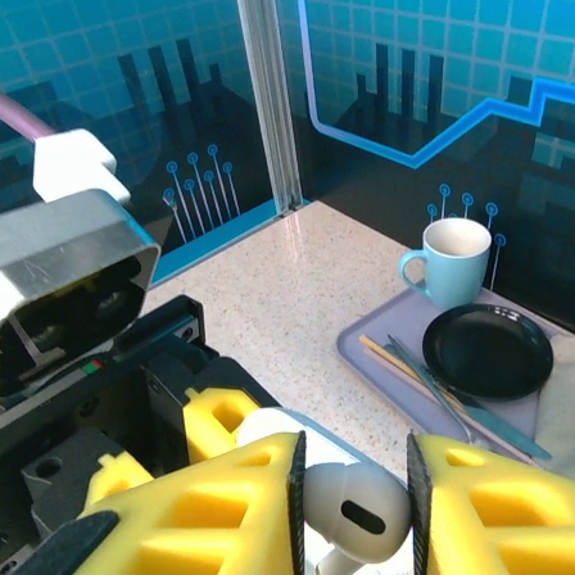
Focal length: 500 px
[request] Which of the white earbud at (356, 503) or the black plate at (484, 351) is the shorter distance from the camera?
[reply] The nearer one is the white earbud.
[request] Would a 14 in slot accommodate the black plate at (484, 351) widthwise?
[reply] yes
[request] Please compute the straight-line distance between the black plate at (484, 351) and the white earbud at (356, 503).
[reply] Somewhere around 54.3 cm.
